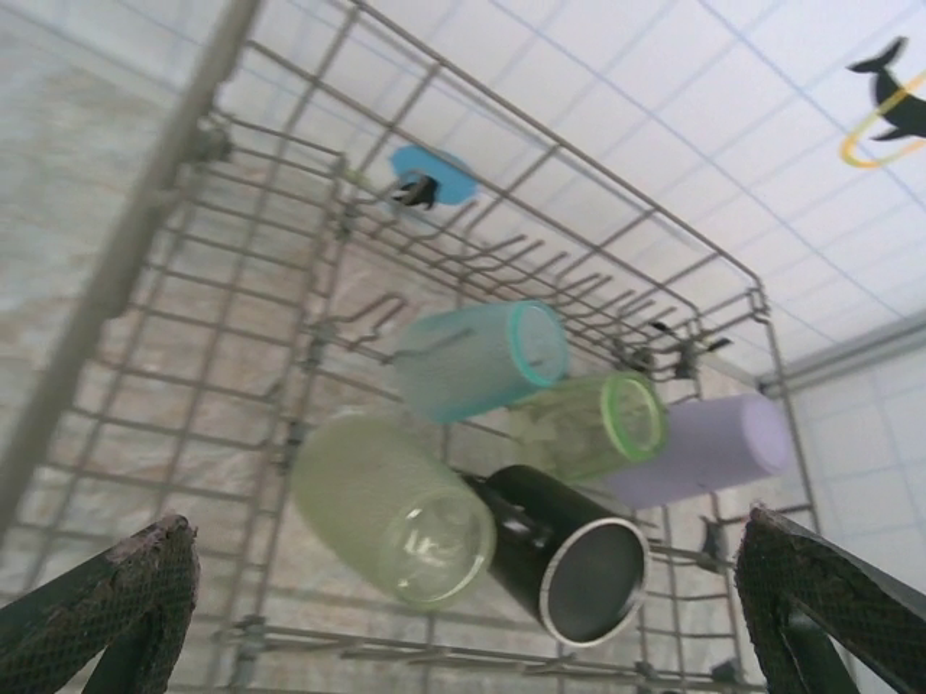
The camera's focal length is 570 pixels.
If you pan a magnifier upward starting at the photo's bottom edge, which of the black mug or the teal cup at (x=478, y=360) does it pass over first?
the black mug
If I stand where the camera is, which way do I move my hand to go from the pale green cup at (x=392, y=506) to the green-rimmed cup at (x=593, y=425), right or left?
right
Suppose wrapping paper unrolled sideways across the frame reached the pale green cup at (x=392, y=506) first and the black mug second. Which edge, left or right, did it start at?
left
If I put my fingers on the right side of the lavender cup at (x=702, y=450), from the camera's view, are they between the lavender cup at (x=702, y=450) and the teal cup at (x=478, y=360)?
no
